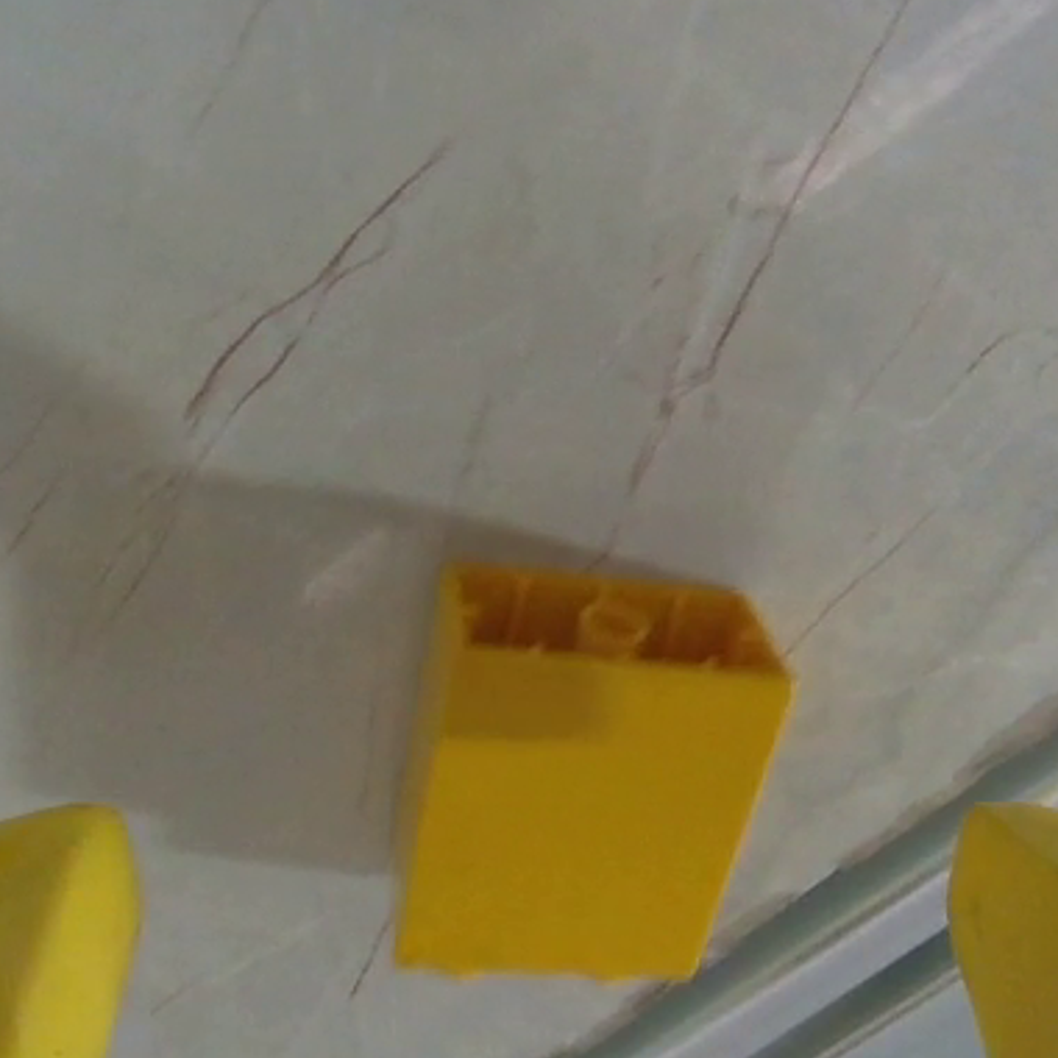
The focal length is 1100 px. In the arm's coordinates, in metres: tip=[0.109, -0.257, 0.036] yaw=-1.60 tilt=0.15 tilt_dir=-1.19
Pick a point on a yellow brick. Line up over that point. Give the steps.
Yellow brick: pixel (580, 772)
Spot straight below the gripper: (531, 799)
Offset right in the picture ≈ 0.004 m
Offset up in the picture ≈ 0.003 m
Picture right, in the arm's axes = (cos(yaw), sin(yaw)) = (cos(-1.60), sin(-1.60)) = (-0.029, -1.000)
Picture up, in the arm's axes = (-sin(yaw), cos(yaw)) = (1.000, -0.029)
Move = offset right * picture right + offset up * picture up = 0.004 * (-0.029, -1.000) + 0.003 * (1.000, -0.029) = (0.003, -0.004) m
Goal = tip + move = (0.109, -0.257) + (0.003, -0.004) = (0.112, -0.261) m
Length of the move = sqrt(0.003^2 + (-0.004)^2) = 0.005 m
Lined up before the move (within 0.02 m)? 0.005 < 0.02, so yes
